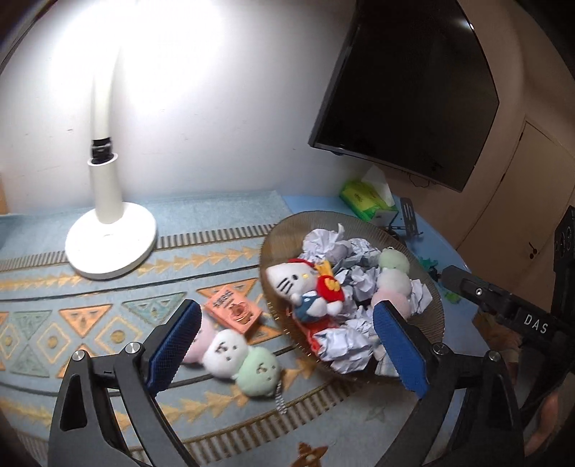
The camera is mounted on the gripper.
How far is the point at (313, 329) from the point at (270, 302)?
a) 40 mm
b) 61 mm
b) 61 mm
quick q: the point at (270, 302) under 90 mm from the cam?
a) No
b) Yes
a) No
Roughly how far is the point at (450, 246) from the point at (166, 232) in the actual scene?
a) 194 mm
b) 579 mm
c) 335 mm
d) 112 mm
b) 579 mm
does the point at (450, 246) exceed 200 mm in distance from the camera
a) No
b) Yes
b) Yes
